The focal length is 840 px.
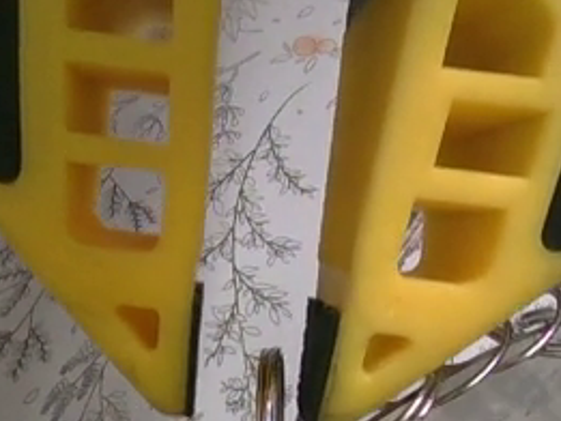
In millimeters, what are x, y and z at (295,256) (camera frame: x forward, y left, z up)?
(326, -5, -18)

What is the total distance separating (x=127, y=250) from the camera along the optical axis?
0.09 metres

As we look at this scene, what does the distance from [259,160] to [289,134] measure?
18 mm

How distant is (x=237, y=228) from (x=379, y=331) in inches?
9.52

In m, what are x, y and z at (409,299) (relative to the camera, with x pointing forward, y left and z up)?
(0.096, -0.014, -0.010)

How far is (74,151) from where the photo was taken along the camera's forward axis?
0.290ft

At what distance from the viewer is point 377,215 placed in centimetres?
9.2

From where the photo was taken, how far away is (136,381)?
3.88 inches

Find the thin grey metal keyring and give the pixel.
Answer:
(265, 396)

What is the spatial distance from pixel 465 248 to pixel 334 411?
0.03 meters

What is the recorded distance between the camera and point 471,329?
98mm

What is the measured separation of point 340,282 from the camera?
0.10 m

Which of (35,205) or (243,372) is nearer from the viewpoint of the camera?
(35,205)

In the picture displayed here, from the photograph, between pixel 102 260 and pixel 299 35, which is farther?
pixel 299 35

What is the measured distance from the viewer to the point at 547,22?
0.286 ft

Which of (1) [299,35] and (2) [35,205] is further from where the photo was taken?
(1) [299,35]

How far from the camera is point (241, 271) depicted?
1.065 ft
